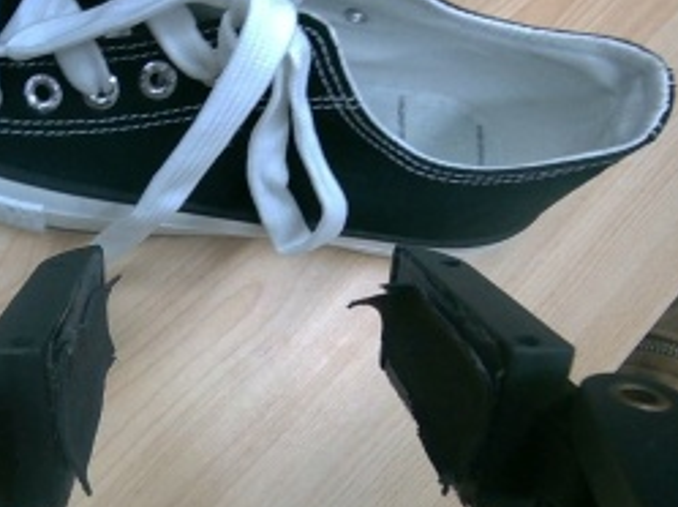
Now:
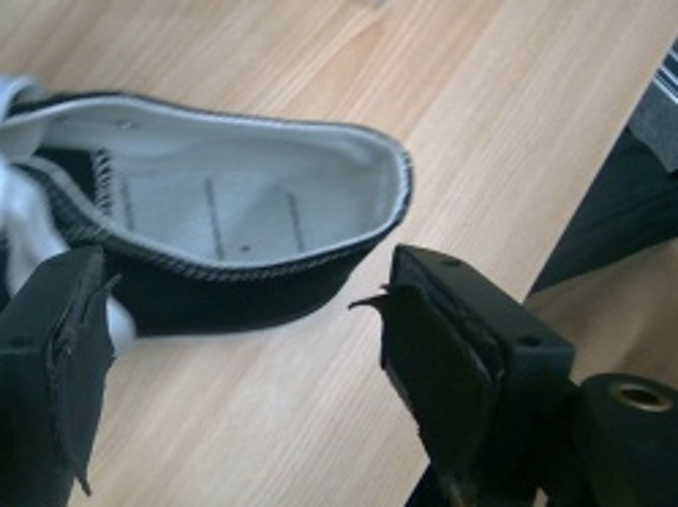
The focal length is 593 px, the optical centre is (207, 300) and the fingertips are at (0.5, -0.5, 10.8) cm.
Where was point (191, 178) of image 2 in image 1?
[386, 94]
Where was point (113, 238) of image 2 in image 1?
[359, 111]
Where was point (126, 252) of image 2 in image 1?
[362, 130]
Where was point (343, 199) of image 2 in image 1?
[553, 129]
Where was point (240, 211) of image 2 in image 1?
[428, 135]
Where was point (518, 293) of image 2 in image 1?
out of view
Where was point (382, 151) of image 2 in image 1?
[642, 66]
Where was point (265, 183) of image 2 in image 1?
[457, 111]
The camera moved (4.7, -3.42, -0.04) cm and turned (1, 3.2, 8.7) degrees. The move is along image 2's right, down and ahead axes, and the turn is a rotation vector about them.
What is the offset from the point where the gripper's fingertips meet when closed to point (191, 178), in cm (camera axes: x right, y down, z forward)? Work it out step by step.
In image 1: (386, 94)
Lens distortion: small
Corrected for the turn = (386, 94) rotated by (-1, -3.2, -8.7) degrees = (318, 87)
Parallax in x = 318 - 191 = 127 px
Pixels from centre = 318 - 207 = 111 px
Depth = (focal length * move right - pixels from centre * move ahead) / parallax = (593 * 4.7 - 111 * (-0.04)) / 127 = (2787.1 - (-4.44)) / 127 = 2791.54 / 127 = 22.0 cm
Right of the camera = (x - centre x) * depth / focal length = (191 - 207) * 22.0 / 593 = -0.6 cm
Down from the camera = (y - centre y) * depth / focal length = (178 - 300) * 22.0 / 593 = -4.5 cm
From the fingertips = (right, down, depth) - fingertips = (-0.6, -4.5, 22.0) - (0.5, -0.5, 10.8) = (-1.1, -4.0, 11.2) cm
Is that point where the fingertips would close? no
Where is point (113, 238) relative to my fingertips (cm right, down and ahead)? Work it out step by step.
In image 1: (359, 111)
Lens distortion: small
Corrected for the turn = (359, 111) rotated by (-1, -3.2, -8.7) degrees = (295, 106)
Parallax in x = 295 - 113 = 182 px
Pixels from centre = 295 - 207 = 88 px
Depth = (focal length * move right - pixels from centre * move ahead) / parallax = (593 * 4.7 - 88 * (-0.04)) / 182 = (2787.1 - (-3.52)) / 182 = 2790.62 / 182 = 15.3 cm
Right of the camera = (x - centre x) * depth / focal length = (113 - 207) * 15.3 / 593 = -2.4 cm
Down from the camera = (y - centre y) * depth / focal length = (238 - 300) * 15.3 / 593 = -1.6 cm
From the fingertips = (right, down, depth) - fingertips = (-2.4, -1.6, 15.3) - (0.5, -0.5, 10.8) = (-2.9, -1.1, 4.5) cm
Is that point where the fingertips would close? no
